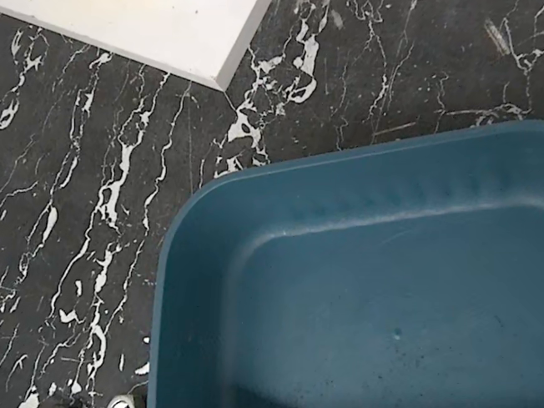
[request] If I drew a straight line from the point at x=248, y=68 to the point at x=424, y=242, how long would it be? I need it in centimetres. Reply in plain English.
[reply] A straight line from the point at x=248, y=68 to the point at x=424, y=242 would be 19.0 cm long.
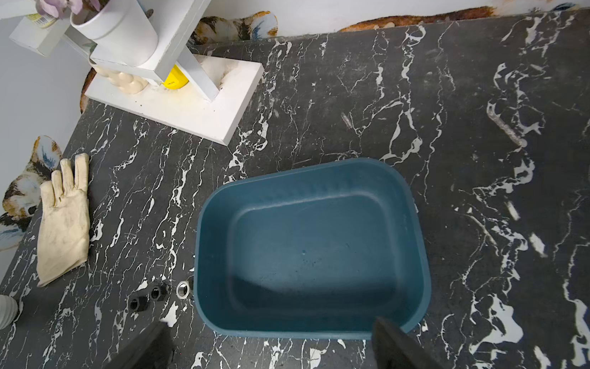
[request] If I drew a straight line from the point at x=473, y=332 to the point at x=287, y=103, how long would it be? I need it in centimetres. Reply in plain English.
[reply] A straight line from the point at x=473, y=332 to the point at x=287, y=103 would be 35.8 cm long.
